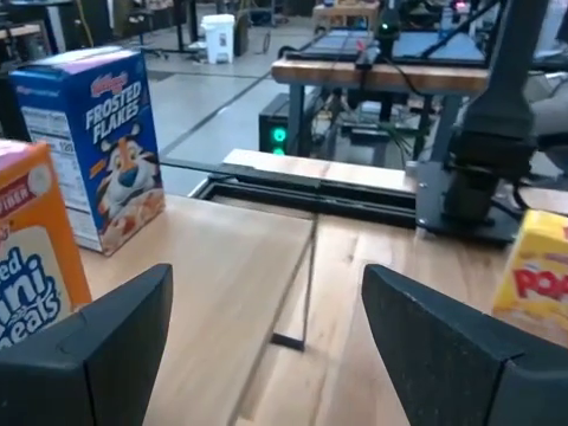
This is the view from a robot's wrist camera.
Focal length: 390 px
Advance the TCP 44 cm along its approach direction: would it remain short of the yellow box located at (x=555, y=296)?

no

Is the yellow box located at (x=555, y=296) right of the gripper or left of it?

right

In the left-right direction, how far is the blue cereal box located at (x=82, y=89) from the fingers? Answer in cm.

left: 9.7 cm

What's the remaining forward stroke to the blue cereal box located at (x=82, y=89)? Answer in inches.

5.0 in

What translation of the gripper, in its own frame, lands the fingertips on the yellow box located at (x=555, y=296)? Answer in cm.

right: 26.4 cm; down: 12.2 cm; forward: 19.0 cm

